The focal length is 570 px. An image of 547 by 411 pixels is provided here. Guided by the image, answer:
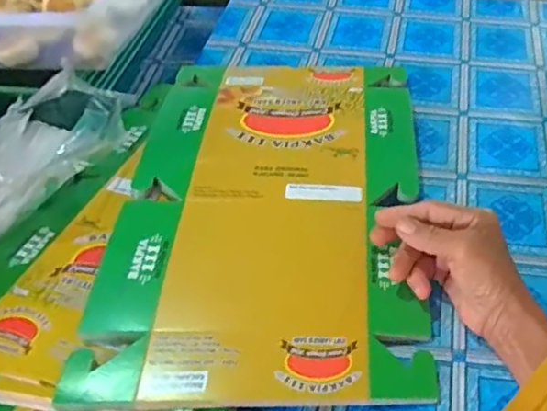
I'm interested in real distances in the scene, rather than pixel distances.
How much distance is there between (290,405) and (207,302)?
3.92 inches

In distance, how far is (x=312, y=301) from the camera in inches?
18.07

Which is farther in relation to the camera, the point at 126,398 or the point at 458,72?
the point at 458,72

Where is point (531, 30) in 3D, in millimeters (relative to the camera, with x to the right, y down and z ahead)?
(335, -230, 691)

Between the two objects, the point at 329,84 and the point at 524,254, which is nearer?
the point at 524,254

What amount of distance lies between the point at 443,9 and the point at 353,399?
0.56 m

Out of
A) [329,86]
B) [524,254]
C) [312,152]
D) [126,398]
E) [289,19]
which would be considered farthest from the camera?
[289,19]

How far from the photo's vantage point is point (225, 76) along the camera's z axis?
25.62 inches

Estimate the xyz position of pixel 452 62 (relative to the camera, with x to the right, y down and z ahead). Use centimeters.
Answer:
(21.8, -17.7, 67.1)

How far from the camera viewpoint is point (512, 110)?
0.60 meters

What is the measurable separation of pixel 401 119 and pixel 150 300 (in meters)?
0.29

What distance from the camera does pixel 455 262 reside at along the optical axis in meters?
0.41

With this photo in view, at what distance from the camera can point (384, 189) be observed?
521mm

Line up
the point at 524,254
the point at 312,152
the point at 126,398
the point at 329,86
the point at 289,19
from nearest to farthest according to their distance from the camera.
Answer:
the point at 126,398, the point at 524,254, the point at 312,152, the point at 329,86, the point at 289,19

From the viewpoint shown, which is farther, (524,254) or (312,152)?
(312,152)

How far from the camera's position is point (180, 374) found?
0.42 meters

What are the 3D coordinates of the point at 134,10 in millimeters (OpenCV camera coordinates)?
(-143, -213, 676)

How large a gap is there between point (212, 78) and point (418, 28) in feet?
0.90

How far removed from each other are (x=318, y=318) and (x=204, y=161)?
18.9cm

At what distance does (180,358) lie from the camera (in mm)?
431

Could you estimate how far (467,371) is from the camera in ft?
1.36

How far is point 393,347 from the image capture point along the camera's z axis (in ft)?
1.41

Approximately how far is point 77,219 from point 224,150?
0.13 meters
